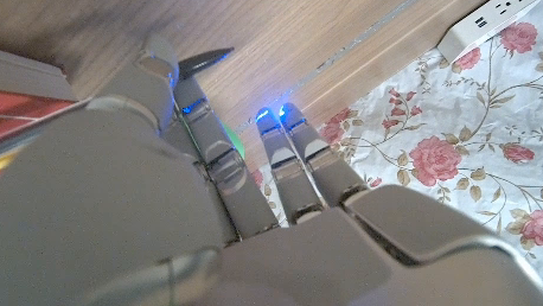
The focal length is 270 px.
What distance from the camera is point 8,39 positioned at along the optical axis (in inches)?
4.85

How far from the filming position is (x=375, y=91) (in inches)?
23.01

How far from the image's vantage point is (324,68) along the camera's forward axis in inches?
13.82

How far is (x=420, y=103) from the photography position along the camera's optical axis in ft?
1.79

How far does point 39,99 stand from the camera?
0.12 metres

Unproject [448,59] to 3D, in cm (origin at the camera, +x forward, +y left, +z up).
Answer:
(54.3, -34.3, 16.5)

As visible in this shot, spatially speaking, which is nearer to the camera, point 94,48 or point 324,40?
point 94,48

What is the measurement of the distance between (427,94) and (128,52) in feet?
1.82

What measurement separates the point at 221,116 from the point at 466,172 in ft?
1.45

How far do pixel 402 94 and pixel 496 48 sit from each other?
0.565 ft

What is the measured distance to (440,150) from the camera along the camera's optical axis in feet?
1.65

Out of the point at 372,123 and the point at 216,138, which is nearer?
the point at 216,138

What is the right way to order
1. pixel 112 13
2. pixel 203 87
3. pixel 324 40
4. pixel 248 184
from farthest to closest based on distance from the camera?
pixel 324 40, pixel 203 87, pixel 112 13, pixel 248 184

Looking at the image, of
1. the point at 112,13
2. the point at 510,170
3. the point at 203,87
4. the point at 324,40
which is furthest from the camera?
the point at 510,170

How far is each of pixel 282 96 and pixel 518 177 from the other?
42.1 centimetres

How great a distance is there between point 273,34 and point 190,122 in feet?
0.45

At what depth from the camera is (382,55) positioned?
0.43 meters

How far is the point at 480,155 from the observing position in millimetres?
483

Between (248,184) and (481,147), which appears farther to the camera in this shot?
(481,147)

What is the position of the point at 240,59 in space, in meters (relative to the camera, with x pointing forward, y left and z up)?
(0.237, 0.028, 0.075)

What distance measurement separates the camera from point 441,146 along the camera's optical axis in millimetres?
506

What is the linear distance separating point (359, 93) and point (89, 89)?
48.5cm

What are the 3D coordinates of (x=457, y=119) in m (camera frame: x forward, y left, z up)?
(0.517, -0.345, 0.057)
